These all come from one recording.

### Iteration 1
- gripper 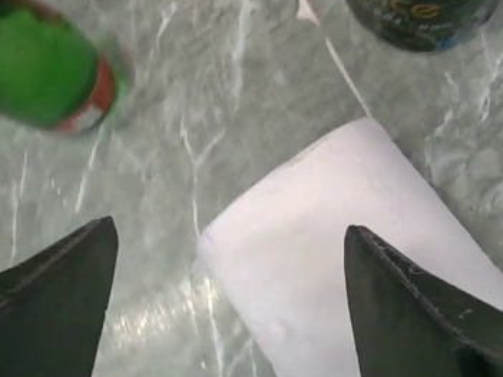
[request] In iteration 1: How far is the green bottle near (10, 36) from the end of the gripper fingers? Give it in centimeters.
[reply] 18.6 centimetres.

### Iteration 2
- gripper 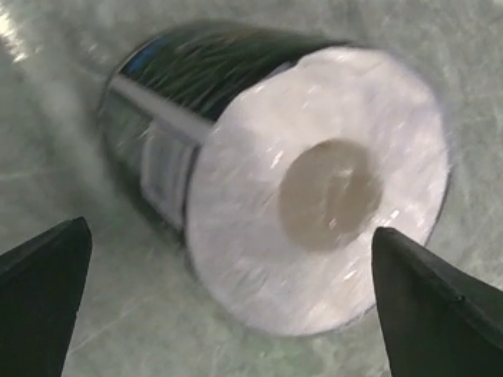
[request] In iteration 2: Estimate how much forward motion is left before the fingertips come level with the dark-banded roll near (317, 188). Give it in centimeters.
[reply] 2.6 centimetres.
